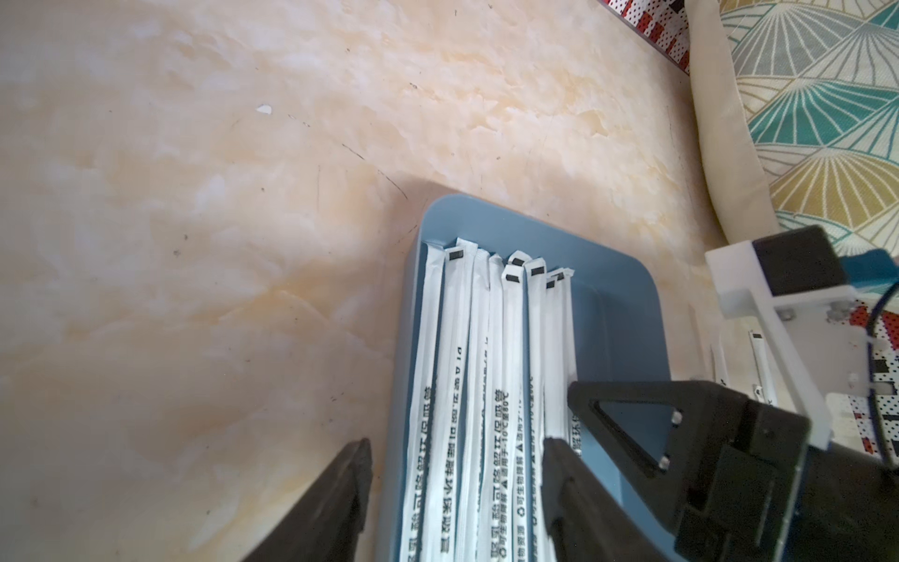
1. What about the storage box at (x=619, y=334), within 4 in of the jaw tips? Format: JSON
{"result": false}
